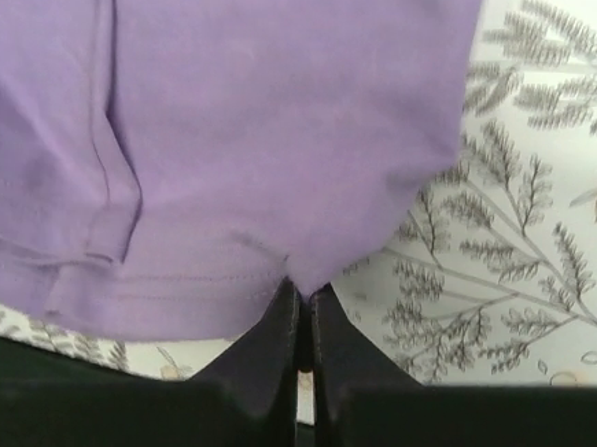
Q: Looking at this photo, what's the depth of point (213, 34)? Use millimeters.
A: Point (213, 34) sits about 186 mm away.
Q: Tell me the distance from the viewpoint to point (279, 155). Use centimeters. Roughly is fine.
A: Around 19 cm.
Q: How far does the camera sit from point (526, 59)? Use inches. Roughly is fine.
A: The depth is 6 in.
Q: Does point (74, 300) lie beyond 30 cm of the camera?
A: no
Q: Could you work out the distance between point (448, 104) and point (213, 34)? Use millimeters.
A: I'd say 83 mm.
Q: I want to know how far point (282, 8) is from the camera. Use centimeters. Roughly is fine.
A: I'd estimate 18 cm.
